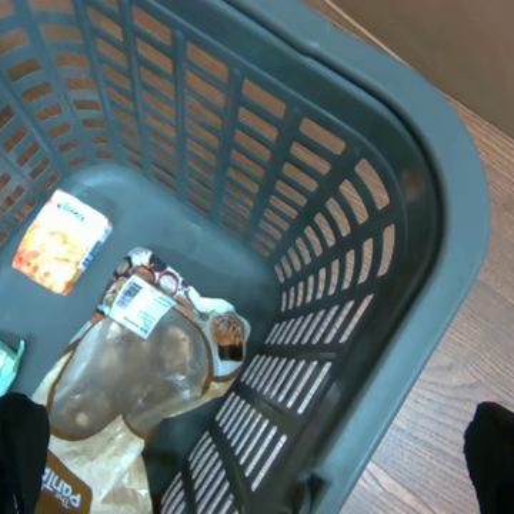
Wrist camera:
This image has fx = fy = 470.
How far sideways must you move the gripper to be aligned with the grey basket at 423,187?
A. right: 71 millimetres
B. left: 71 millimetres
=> A
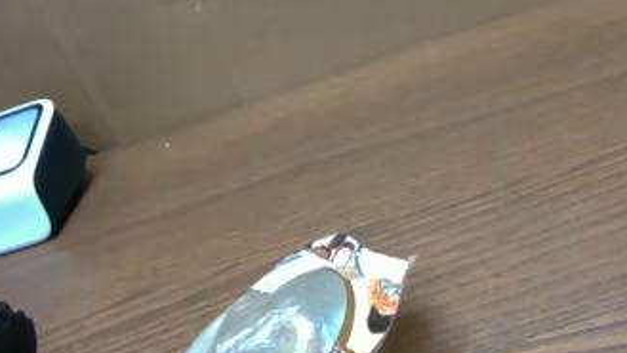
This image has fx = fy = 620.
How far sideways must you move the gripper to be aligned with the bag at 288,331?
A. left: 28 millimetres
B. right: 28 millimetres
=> A
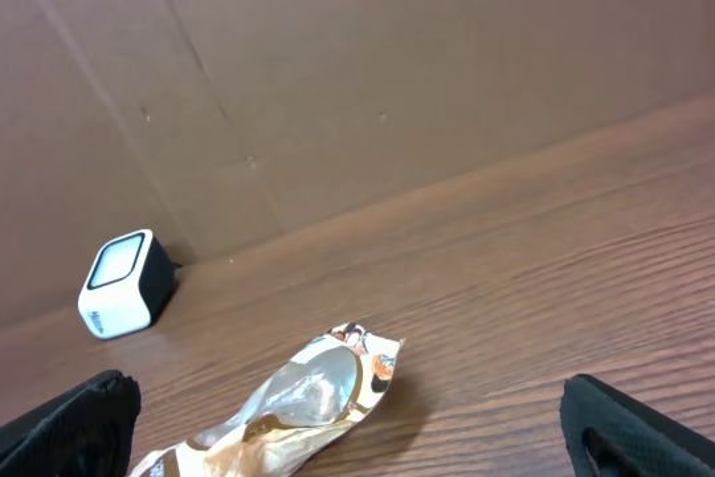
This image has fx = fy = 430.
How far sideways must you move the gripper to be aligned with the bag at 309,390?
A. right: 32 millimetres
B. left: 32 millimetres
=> B
